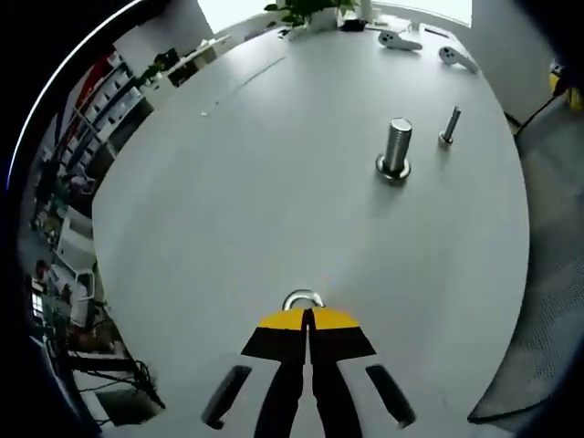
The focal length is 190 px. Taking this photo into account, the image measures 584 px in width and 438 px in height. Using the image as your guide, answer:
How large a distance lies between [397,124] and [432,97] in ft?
0.753

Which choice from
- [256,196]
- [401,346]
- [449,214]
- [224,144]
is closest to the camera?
[401,346]

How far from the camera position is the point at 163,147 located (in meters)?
0.333

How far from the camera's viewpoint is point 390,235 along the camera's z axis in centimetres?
16.0

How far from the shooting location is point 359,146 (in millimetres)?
207

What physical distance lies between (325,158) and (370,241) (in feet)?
0.346

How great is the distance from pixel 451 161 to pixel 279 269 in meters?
0.229

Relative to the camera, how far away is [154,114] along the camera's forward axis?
51.3cm

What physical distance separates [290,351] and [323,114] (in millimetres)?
272

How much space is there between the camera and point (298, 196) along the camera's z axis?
19.6 centimetres

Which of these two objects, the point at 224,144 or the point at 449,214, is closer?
the point at 449,214

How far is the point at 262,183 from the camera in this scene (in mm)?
213

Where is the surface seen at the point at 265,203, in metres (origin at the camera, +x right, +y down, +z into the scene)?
(-0.041, -0.020, 0.202)

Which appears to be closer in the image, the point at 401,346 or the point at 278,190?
the point at 401,346

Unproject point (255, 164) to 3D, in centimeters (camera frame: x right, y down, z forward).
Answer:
(-6.2, -7.1, 22.9)

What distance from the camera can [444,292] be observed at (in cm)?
12.8

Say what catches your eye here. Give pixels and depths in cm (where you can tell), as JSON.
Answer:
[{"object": "potted plant", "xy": [306, 9]}, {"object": "thinner bolt", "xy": [452, 126], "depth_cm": 14.6}, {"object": "thick threaded stud", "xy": [396, 151], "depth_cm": 13.8}, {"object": "white table", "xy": [237, 182], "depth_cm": 22.3}, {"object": "small metal washer", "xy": [302, 295], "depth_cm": 15.7}]

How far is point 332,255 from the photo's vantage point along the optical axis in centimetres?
16.5
